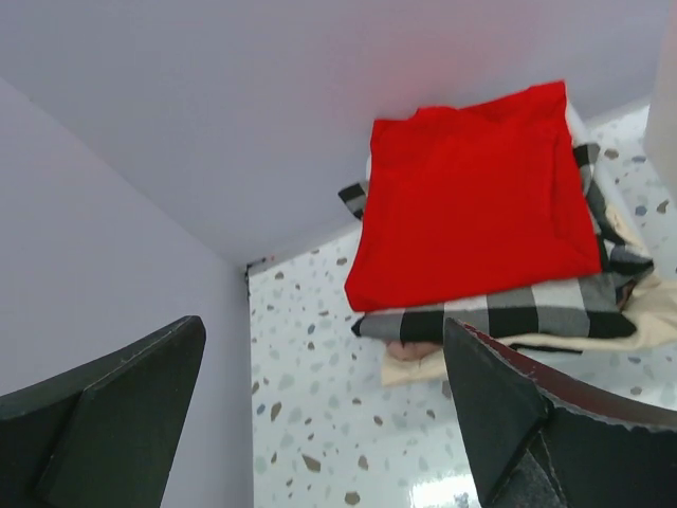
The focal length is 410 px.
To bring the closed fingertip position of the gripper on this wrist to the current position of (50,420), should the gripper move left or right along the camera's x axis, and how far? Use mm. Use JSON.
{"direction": "left", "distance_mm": 42}

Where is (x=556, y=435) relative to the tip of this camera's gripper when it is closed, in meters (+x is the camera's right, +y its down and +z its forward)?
(0.045, 0.007, -0.077)

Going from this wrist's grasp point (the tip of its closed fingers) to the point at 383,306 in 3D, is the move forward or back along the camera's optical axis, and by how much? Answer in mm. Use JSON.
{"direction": "forward", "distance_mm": 272}

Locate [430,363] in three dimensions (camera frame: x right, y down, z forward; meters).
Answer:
(0.078, 0.098, 0.379)

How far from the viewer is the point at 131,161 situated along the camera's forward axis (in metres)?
0.554

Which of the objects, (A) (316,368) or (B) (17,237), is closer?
(B) (17,237)

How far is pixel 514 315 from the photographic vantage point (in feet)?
1.165

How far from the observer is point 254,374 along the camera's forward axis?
2.026 ft

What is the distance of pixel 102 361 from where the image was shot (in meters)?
0.098

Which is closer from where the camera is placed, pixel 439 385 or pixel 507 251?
pixel 507 251

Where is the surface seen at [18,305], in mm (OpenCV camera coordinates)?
(-304, 45, 380)

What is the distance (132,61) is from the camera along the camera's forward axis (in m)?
0.454

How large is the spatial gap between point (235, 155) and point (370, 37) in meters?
0.236

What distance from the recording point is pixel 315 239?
70.8 cm

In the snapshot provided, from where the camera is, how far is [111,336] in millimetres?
461

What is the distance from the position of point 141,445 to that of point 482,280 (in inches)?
13.01

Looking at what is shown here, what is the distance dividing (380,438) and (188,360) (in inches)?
16.24

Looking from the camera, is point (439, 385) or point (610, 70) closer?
point (439, 385)

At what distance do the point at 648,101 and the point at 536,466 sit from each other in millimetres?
680

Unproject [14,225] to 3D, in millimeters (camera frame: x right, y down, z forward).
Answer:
(-328, -31, 404)

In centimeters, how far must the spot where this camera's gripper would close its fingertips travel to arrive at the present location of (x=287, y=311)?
51.3

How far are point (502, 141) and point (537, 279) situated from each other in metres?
0.219

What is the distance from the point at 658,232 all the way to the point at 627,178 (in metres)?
0.087

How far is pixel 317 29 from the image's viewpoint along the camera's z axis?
1.504 feet

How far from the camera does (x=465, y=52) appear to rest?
50.5 centimetres

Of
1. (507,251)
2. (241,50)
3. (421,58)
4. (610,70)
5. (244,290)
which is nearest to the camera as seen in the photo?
(507,251)

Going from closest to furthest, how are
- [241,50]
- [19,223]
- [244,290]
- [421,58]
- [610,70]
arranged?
1. [19,223]
2. [241,50]
3. [421,58]
4. [610,70]
5. [244,290]
